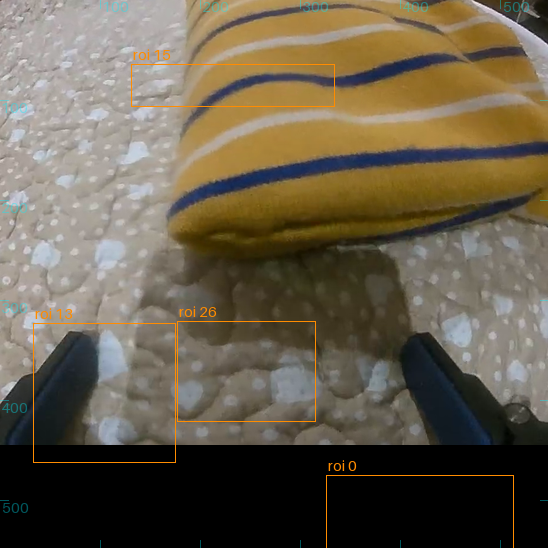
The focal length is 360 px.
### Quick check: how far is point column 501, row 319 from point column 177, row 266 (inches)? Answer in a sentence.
The estimated distance from point column 177, row 266 to point column 501, row 319 is 6.7 inches.

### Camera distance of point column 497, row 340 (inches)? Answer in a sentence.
Point column 497, row 340 appears at a camera distance of 6.2 inches.

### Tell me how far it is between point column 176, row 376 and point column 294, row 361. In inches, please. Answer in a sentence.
The straight-line distance between point column 176, row 376 and point column 294, row 361 is 1.9 inches.

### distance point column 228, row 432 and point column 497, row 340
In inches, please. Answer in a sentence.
Point column 228, row 432 and point column 497, row 340 are 5.5 inches apart.

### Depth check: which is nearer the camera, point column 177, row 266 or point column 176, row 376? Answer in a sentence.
Of point column 177, row 266 and point column 176, row 376, the camera is closer to point column 176, row 376.

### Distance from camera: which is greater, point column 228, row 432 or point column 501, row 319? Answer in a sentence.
Of the pair point column 228, row 432 and point column 501, row 319, the one farther out is point column 501, row 319.

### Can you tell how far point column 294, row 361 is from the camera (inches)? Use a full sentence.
The camera's distance to point column 294, row 361 comes out to 5.7 inches.

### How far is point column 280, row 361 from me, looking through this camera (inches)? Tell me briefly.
The depth of point column 280, row 361 is 5.7 inches.

